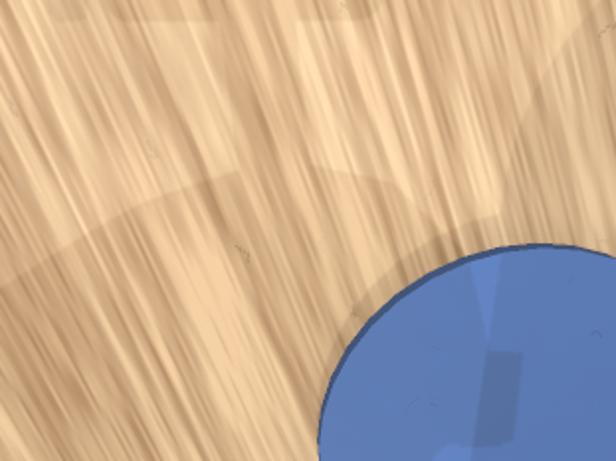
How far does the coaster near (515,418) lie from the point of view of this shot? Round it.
18 centimetres

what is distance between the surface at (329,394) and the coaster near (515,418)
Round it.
5 centimetres

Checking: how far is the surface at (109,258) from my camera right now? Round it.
17 centimetres

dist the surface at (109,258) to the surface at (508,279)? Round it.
9 centimetres

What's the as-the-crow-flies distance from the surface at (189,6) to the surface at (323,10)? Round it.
3 centimetres

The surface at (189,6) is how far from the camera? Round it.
15 centimetres

